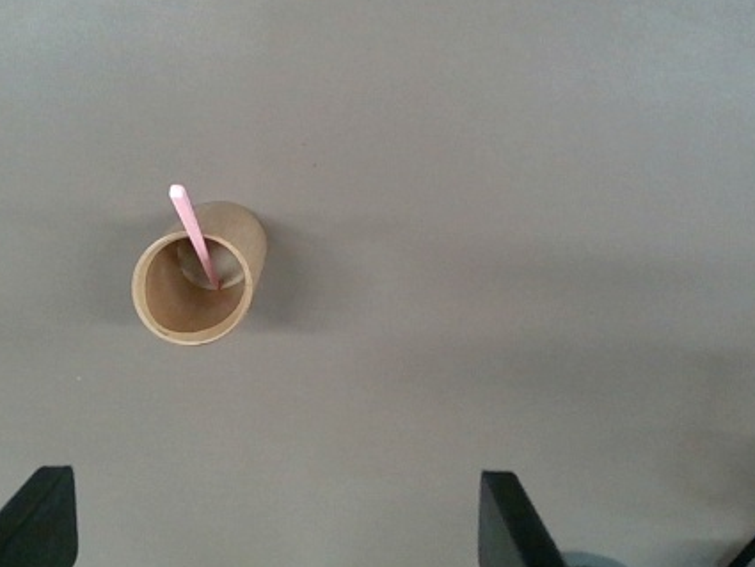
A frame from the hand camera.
Input: Gripper tips nearest to the pale-pink chopstick or the tan cup? Use a full sentence.
Output: Between the pale-pink chopstick and the tan cup, my fingertips are closest to the pale-pink chopstick.
